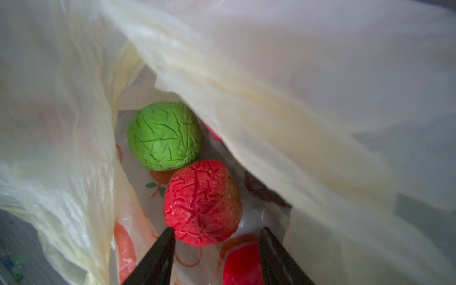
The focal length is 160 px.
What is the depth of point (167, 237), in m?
0.08
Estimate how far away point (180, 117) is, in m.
0.12
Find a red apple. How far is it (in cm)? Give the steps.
Pixel: (202, 202)
Edge pixels: (163, 214), (239, 194)
Size in pixels = √((239 - 163)² + (214 - 194)²) = 79 px
Actual size ≈ 5.6 cm
Distance from the camera = focal length · actual size / size in pixels = 160 · 5.6 / 79 = 11.3 cm
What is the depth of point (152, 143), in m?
0.12
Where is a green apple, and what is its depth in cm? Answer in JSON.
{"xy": [164, 139], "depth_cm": 12.0}
